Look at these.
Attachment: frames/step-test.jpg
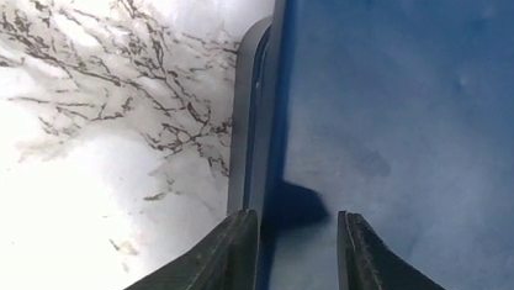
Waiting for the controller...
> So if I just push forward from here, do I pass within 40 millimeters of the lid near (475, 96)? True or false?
False.
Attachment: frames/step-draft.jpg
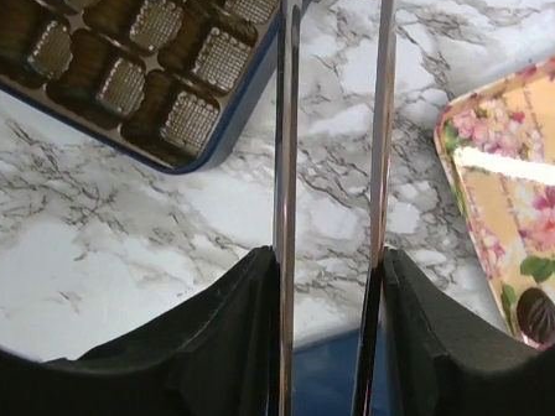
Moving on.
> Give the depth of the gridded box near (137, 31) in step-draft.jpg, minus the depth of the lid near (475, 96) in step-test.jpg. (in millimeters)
129 millimeters.
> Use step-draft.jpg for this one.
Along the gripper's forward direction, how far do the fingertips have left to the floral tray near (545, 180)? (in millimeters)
132 millimeters.
